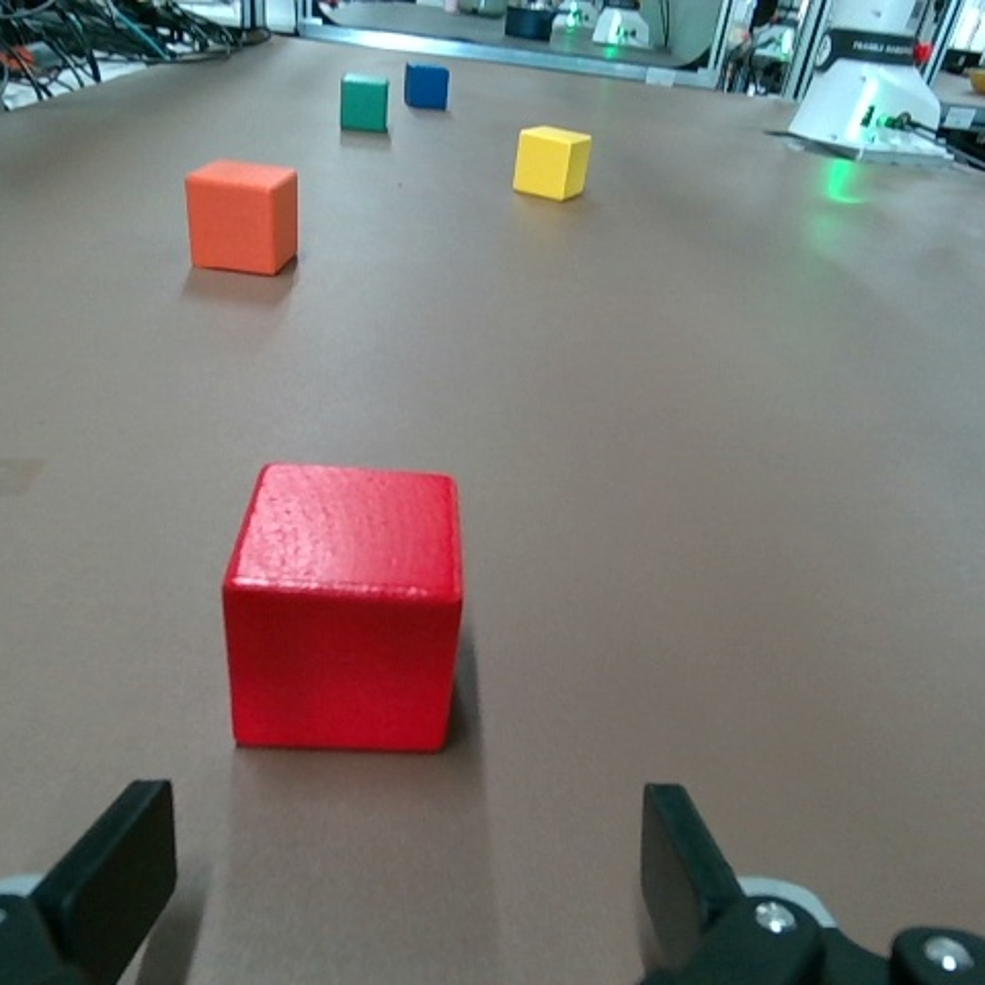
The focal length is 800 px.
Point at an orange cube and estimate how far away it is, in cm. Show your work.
Pixel: (241, 204)
Endpoints: (189, 217), (296, 217)
Apparent span = 296 - 189 = 107 px
Actual span ~ 5.9 cm
Depth = focal length * actual span / apparent span = 800 * 5.9 / 107 = 44.1 cm
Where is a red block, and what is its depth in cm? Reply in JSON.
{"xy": [341, 594], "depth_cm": 16.5}
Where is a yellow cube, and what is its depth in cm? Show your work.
Pixel: (550, 154)
Endpoints: (545, 198), (557, 127)
Apparent span = sqrt((557 - 545)**2 + (198 - 127)**2) = 72 px
Actual span ~ 6.0 cm
Depth = focal length * actual span / apparent span = 800 * 6.0 / 72 = 66.7 cm
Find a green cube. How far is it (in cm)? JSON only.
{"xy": [364, 93], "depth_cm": 86.0}
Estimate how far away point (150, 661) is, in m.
0.204
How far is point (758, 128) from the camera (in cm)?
124.1
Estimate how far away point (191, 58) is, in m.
1.249
